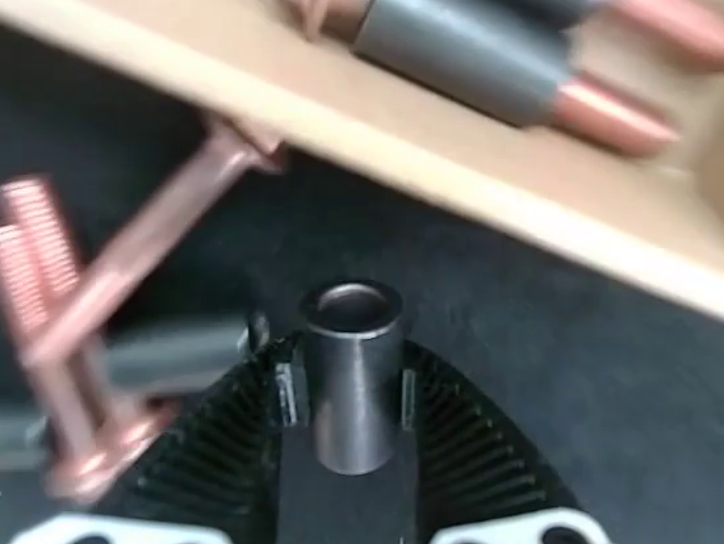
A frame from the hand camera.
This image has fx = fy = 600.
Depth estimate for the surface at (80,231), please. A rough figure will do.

Approximately 14 cm.

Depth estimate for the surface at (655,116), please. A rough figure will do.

Approximately 12 cm.

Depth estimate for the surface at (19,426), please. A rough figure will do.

Approximately 16 cm.

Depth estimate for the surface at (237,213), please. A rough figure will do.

Approximately 14 cm.

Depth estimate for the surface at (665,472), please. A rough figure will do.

Approximately 17 cm.

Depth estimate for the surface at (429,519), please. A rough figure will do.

Approximately 9 cm.

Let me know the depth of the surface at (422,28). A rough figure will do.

Approximately 10 cm.

